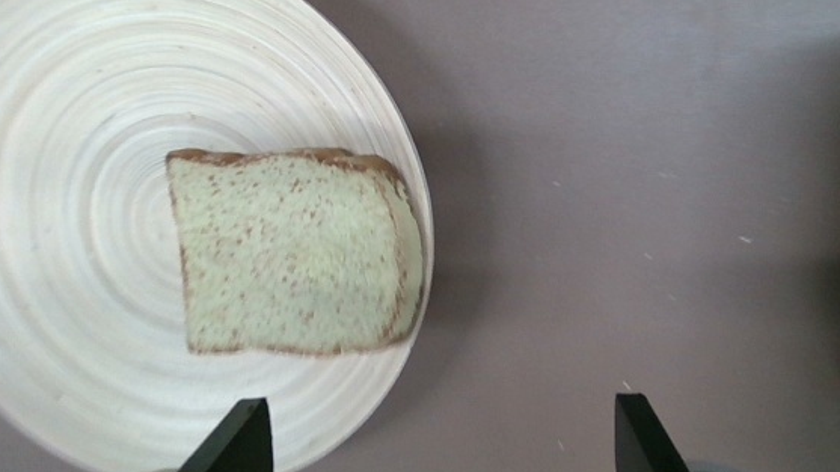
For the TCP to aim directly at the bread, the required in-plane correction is 3.3 inches to the left and 0.4 inches up.
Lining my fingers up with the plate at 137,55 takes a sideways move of 7.0 inches to the left.
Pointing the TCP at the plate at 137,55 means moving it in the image up.
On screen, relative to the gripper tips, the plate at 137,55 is higher.
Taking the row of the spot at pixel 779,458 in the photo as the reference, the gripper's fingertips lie above it.
